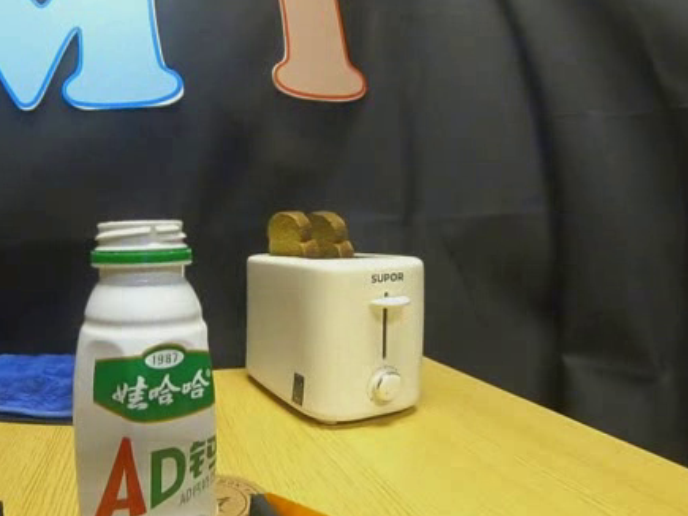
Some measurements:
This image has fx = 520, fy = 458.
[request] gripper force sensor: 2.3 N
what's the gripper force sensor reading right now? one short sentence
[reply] the gripper force sensor reads 2.3 N.
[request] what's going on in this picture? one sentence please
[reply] a white bottle with a green label stands on a light wooden table in front of a white toaster with two slices of bread in it, with a blue towel off to the left and a dark cloth backdrop behind.
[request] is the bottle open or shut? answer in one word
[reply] open
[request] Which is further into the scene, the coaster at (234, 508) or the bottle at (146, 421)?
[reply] coaster
